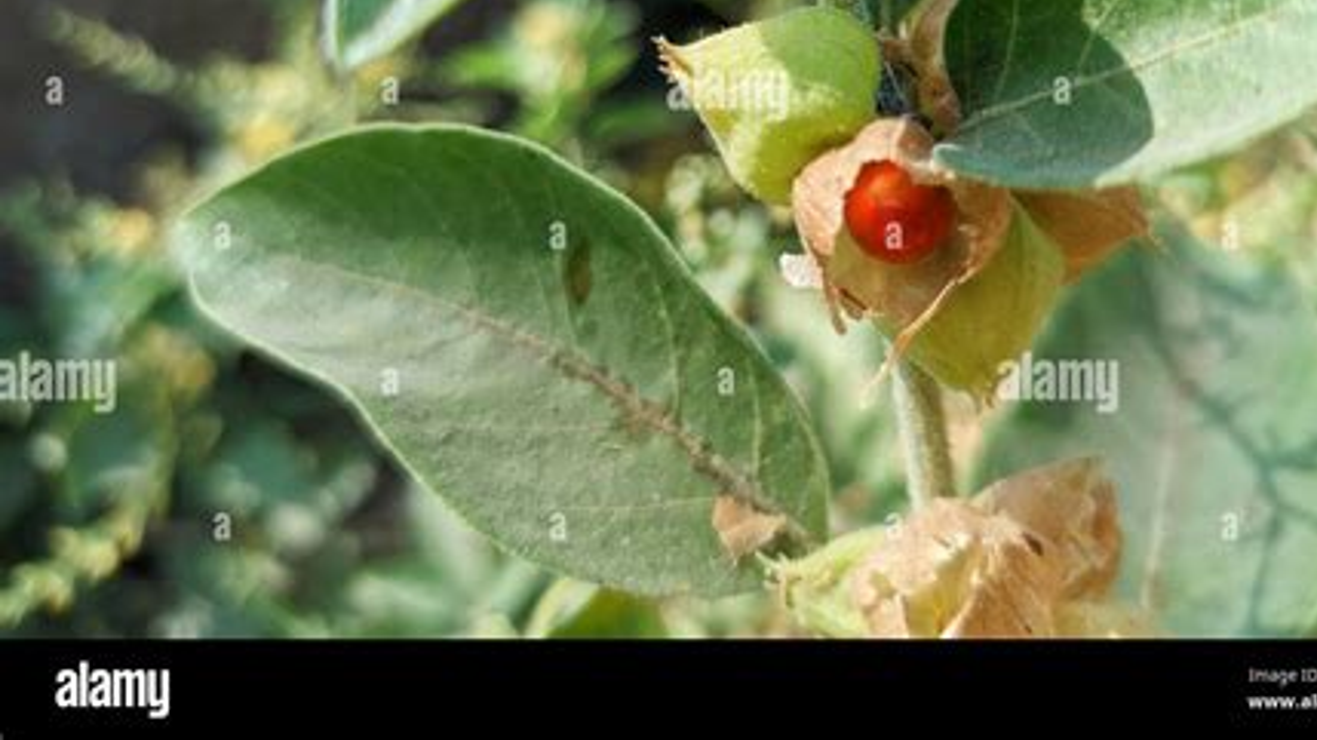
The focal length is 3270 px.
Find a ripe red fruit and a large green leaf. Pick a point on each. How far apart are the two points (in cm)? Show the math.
Ripe red fruit: pixel (897, 213), depth ≈ 21.1 cm
Large green leaf: pixel (514, 351), depth ≈ 24.4 cm
Gap in the image plane ≈ 2.9 cm
Depth gap = 24.4 − 21.1 = 3.3 cm
Straight-line distance = √(gap in the image plane² + depth gap²) = √(2.9² + 3.3²) = 4.4 cm
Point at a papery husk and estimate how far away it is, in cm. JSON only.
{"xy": [1002, 563], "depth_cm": 22.3}
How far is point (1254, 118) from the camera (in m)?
0.196
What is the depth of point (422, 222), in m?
0.242
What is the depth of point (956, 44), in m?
0.223
